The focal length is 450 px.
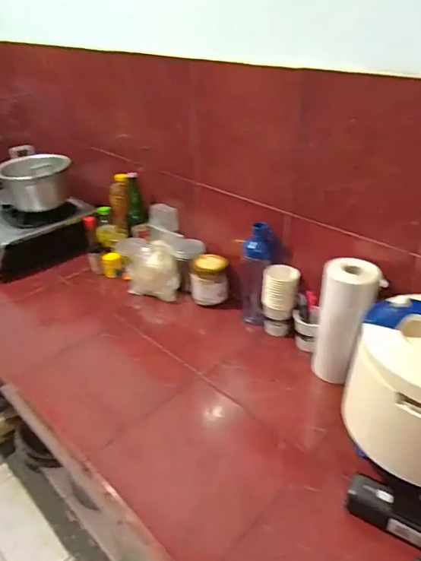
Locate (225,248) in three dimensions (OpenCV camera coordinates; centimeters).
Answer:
(3.9, -8.6, 118.7)

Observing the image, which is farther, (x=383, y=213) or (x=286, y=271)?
(x=286, y=271)

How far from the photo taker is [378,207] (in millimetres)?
848

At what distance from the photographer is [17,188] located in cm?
137.0

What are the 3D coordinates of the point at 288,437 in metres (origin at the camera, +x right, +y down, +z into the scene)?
(0.150, 0.303, 0.860)

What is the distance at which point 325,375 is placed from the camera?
38.57 inches

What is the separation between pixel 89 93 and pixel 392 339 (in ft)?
4.327

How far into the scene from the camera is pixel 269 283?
3.451ft

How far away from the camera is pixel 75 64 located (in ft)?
4.815

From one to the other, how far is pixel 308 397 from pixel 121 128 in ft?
3.109

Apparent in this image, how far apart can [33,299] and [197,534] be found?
843mm

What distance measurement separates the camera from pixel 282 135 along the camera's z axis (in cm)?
94.8

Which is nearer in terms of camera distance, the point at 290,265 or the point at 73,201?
the point at 290,265

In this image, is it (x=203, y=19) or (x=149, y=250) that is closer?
(x=149, y=250)

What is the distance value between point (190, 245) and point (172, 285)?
13.0 cm

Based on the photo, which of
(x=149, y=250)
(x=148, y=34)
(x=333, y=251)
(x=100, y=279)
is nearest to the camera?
(x=333, y=251)

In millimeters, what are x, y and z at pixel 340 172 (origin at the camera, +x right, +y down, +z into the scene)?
(258, -213, 882)

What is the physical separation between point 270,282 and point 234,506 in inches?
19.64

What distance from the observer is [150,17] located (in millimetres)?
1773

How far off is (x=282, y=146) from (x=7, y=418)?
4.549ft

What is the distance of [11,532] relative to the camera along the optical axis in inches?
58.16

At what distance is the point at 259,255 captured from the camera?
3.452ft

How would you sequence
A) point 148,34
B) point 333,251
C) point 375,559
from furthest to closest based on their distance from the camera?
point 148,34 > point 333,251 > point 375,559
